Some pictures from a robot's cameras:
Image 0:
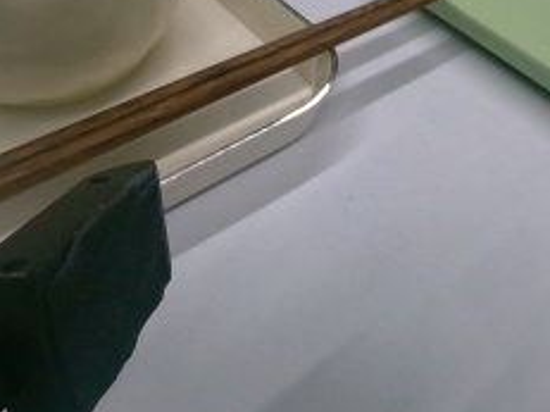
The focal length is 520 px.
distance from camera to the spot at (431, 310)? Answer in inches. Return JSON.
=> {"value_in": 5.4}
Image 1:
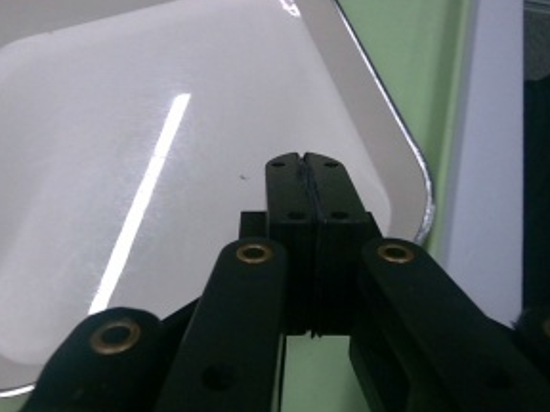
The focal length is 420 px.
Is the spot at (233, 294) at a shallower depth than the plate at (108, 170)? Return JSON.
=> {"value": true}
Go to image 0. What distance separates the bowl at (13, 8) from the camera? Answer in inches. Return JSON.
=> {"value_in": 5.6}
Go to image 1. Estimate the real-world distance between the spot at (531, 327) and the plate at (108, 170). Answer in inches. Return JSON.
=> {"value_in": 5.4}
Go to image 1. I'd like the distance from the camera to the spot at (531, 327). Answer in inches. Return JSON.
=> {"value_in": 2.4}
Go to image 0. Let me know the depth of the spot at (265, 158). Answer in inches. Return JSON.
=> {"value_in": 7.0}
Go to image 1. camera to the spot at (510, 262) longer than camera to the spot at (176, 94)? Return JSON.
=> {"value": false}
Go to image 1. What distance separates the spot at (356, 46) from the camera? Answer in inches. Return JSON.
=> {"value_in": 6.7}
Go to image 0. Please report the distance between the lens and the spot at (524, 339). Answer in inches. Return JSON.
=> {"value_in": 5.1}
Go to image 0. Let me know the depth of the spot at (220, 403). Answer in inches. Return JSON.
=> {"value_in": 5.1}
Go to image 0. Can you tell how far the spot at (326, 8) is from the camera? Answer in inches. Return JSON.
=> {"value_in": 9.2}
